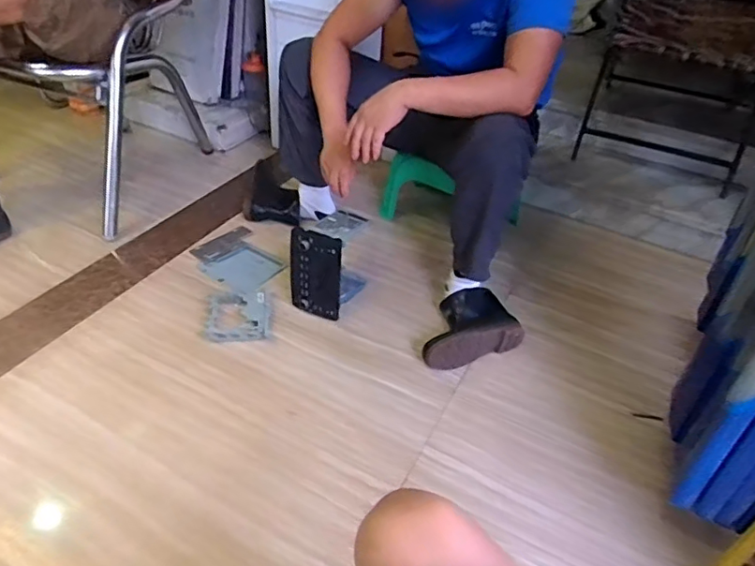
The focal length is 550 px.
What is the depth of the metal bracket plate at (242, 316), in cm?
123.7
